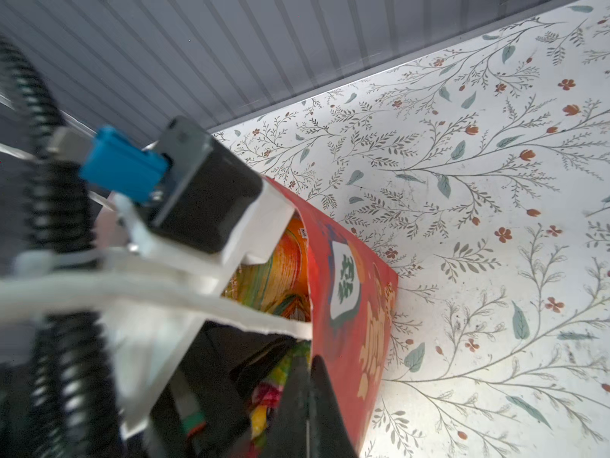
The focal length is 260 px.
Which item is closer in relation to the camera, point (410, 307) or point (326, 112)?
point (410, 307)

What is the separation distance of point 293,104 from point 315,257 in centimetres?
51.6

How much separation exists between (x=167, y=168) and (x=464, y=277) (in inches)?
12.78

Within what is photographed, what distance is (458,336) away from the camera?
28.3cm

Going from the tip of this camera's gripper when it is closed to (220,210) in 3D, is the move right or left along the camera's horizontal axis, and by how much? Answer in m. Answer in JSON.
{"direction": "left", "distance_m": 0.028}

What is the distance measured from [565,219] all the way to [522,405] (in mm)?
188

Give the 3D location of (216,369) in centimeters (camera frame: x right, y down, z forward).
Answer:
(-3.7, 5.5, 10.9)

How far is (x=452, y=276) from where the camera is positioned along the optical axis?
1.004 feet

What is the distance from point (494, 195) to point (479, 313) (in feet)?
0.458

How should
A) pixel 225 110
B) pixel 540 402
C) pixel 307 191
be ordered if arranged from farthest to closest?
pixel 225 110, pixel 307 191, pixel 540 402

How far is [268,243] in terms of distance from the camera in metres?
0.096

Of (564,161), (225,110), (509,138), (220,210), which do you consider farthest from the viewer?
(225,110)

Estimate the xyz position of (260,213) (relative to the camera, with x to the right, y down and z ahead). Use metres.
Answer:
(-0.015, -0.005, 0.090)

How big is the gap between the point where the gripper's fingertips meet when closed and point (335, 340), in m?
0.021

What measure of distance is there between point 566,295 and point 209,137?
1.161 ft

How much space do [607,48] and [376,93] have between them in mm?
294

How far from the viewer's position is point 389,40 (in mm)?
467

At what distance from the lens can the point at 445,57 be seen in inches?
16.63

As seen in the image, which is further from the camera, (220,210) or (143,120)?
(143,120)

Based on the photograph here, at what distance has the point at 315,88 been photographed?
569 millimetres

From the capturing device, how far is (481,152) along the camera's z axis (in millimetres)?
342

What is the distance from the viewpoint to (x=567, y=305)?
253mm

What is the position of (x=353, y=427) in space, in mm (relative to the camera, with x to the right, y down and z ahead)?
(25, 92, 130)

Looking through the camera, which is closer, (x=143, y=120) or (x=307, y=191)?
(x=307, y=191)

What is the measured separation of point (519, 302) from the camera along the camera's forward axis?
27.0 centimetres

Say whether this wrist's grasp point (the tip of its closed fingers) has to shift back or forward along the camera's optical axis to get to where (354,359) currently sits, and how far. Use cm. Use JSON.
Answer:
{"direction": "forward", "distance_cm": 3.5}

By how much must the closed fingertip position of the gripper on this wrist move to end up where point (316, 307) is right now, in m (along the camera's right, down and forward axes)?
(0.004, -0.020, 0.004)
